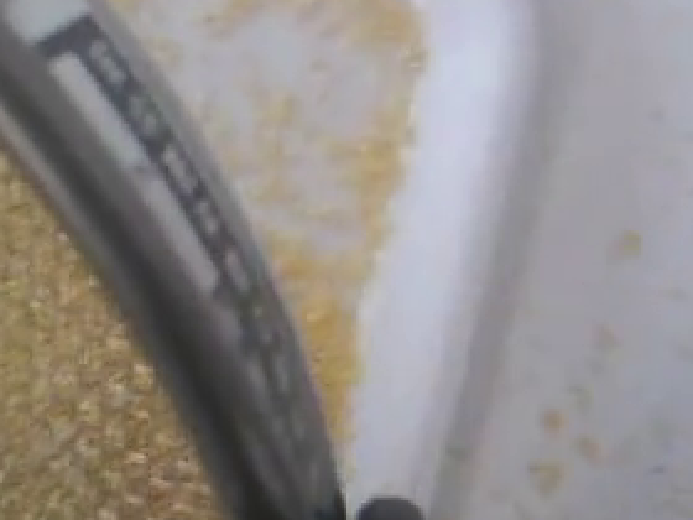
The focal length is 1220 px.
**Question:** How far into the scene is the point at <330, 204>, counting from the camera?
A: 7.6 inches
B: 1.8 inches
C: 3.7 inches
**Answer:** A

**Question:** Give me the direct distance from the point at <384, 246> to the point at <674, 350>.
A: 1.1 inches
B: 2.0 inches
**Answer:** B

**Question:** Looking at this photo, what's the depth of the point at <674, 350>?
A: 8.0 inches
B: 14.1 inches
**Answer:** A

